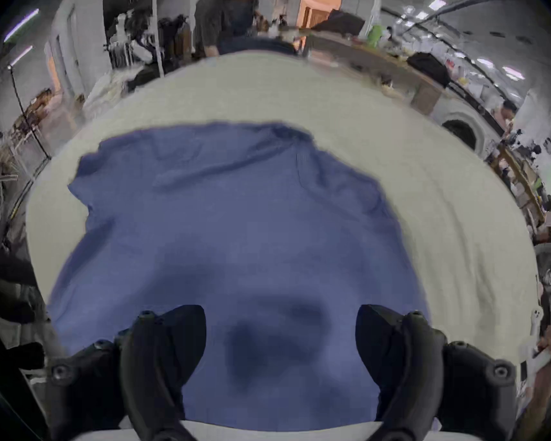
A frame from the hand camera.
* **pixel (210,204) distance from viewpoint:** 18 cm.
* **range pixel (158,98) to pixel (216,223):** 34 cm.
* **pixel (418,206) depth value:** 21 cm.
